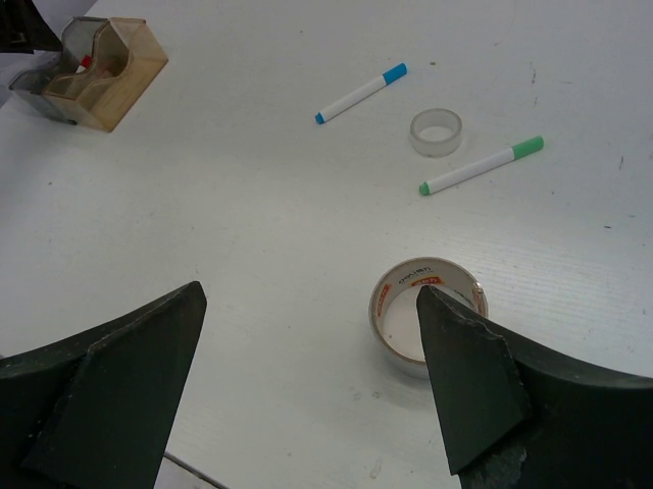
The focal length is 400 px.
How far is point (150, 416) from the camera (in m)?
0.105
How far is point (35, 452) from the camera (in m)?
0.065
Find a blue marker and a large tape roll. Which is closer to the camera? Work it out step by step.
Blue marker: at (359, 92), depth ~ 46.3 cm
Large tape roll: at (429, 267), depth ~ 31.6 cm
Comparison: 31.6 < 46.3
Answer: large tape roll
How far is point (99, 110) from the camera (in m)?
0.546
